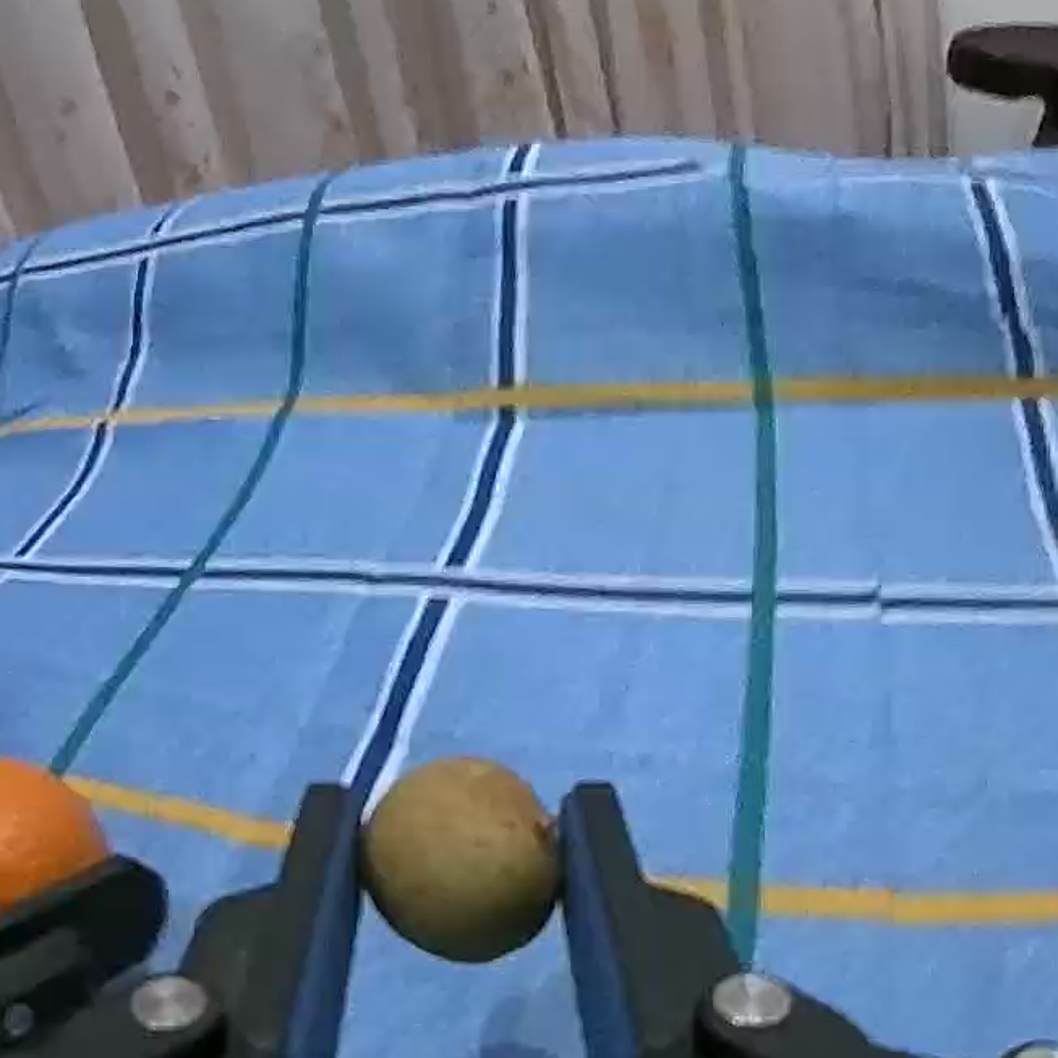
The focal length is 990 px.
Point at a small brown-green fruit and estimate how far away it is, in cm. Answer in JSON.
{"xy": [457, 843], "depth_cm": 10.9}
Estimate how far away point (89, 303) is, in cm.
38.0
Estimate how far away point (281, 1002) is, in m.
0.08
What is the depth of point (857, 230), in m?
0.26
